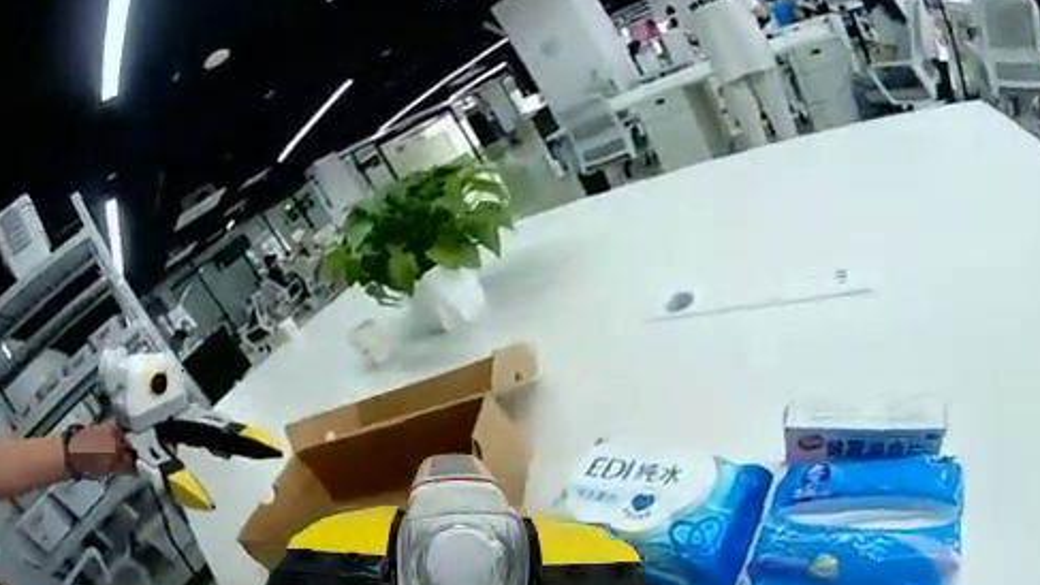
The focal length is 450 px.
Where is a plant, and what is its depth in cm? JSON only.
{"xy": [432, 218], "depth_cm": 77.7}
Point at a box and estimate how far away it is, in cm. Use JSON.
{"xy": [361, 449], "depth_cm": 49.6}
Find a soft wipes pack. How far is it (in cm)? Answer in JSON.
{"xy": [688, 511], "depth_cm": 21.8}
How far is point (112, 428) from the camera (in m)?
0.358
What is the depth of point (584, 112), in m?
3.112
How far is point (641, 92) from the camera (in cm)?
291.8
